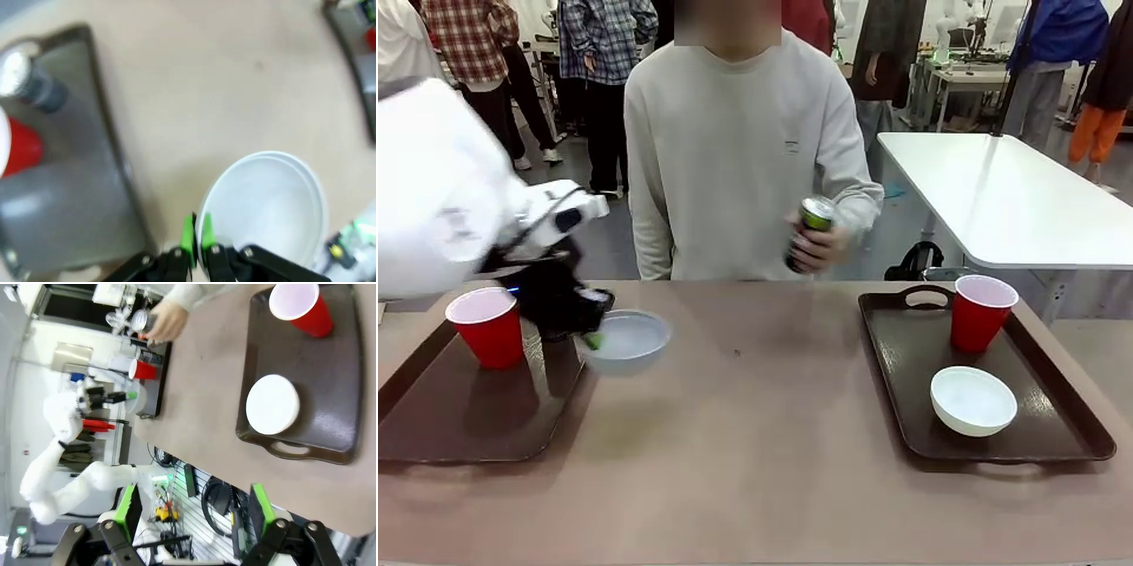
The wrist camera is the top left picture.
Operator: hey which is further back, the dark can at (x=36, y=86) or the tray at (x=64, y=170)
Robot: The tray.
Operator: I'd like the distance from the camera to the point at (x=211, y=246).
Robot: 3.8 inches.
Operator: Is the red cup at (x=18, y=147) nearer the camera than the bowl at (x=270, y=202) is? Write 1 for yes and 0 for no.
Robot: 0
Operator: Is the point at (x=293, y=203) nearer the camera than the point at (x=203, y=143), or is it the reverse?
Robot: The point at (x=293, y=203).
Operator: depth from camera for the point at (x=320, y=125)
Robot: 13.3 inches.
